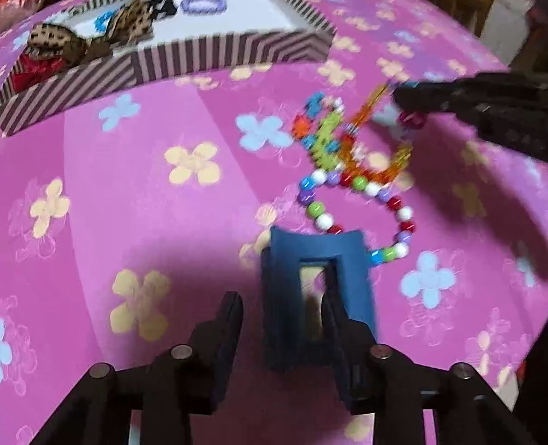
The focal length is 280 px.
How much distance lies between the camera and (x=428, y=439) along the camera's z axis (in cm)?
10.9

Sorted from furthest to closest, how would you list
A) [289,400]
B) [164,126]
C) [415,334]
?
[164,126] > [415,334] > [289,400]

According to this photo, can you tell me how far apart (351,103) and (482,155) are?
15.1 cm

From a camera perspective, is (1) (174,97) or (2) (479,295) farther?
(1) (174,97)

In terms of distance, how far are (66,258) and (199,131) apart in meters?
0.12

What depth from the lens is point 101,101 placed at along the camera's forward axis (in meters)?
0.19

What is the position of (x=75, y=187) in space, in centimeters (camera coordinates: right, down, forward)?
(-13.4, -2.4, 15.4)

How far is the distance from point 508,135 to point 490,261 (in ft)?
0.38

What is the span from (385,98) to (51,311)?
1.018 feet

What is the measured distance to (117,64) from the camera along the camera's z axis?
0.17 metres

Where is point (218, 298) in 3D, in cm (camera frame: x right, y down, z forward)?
(-2.9, 3.9, 13.8)

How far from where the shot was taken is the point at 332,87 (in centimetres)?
22.6

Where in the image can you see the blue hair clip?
(320, 290)

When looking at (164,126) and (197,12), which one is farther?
(197,12)

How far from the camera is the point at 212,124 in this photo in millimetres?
188

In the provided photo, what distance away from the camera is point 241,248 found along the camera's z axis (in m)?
0.15

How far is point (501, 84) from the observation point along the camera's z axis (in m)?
0.12

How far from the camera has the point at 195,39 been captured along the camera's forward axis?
0.18m
